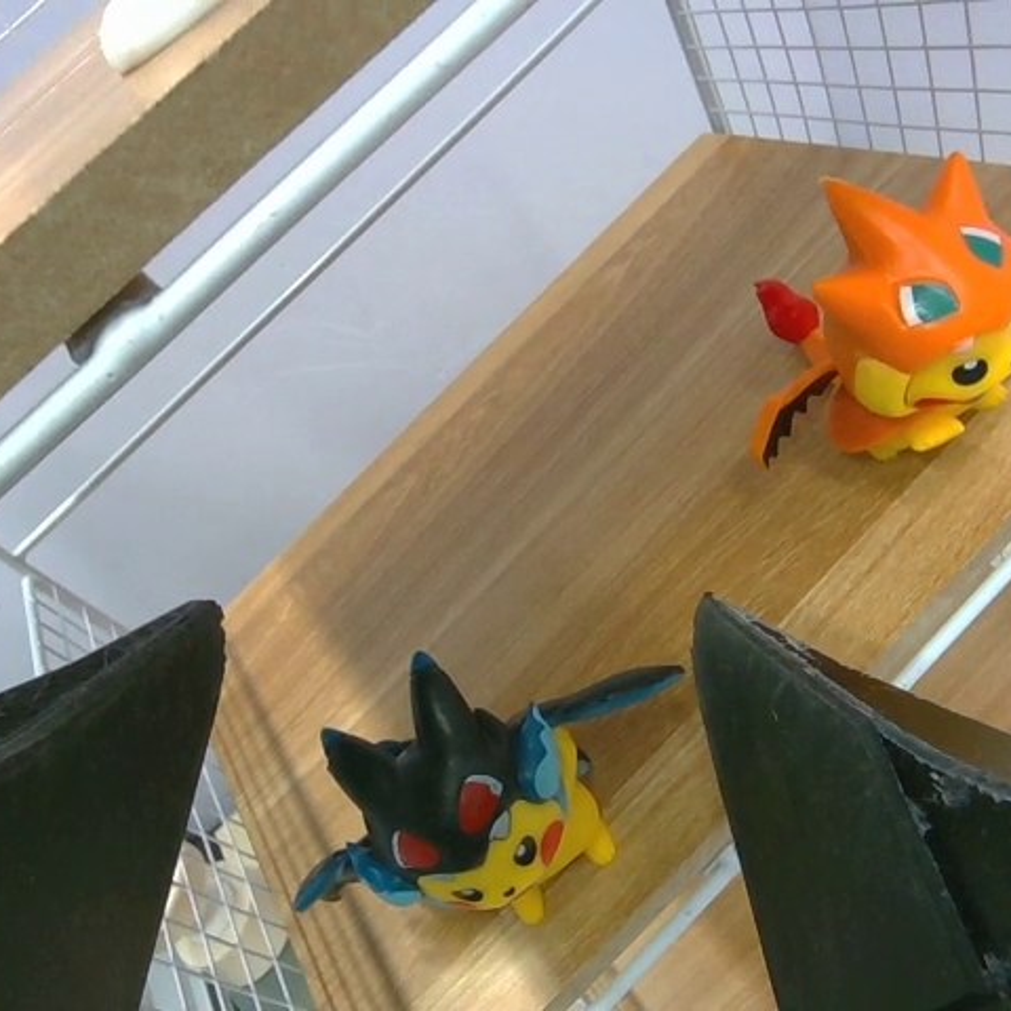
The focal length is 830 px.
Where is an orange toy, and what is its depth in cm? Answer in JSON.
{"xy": [908, 338], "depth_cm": 17.7}
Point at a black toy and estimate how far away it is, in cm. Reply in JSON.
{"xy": [464, 811], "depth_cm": 16.0}
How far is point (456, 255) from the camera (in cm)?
52.0
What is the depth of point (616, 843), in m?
0.19
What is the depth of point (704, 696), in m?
0.14
